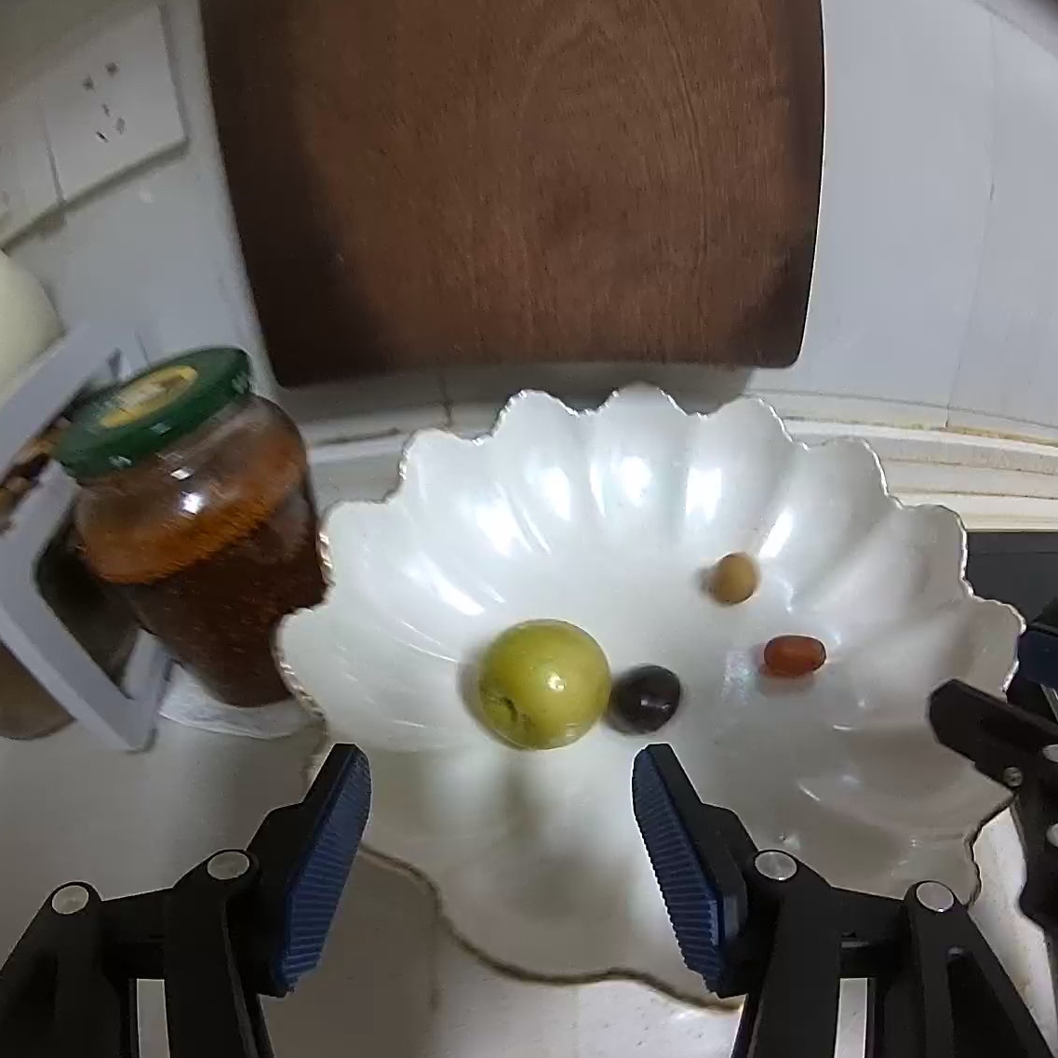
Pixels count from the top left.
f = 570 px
the green fruit located at [542, 685] how wide
Give it in inches.

In reality, the green fruit located at [542, 685] is 2.0in wide.

Tell me the distance from the viewpoint to the dark fruit located at [645, 699]. Give it in inches.

The dark fruit located at [645, 699] appears at a camera distance of 8.1in.

Which is nearer to the camera, would you say: the green fruit located at [542, 685] or the small tan fruit located at [736, 578]?

Weighing the green fruit located at [542, 685] against the small tan fruit located at [736, 578] for camera distance, the nearer is the green fruit.

Estimate the distance between the camera and the white scalloped bowl. Give it in inches.

The camera's distance to the white scalloped bowl comes out to 8.4in.

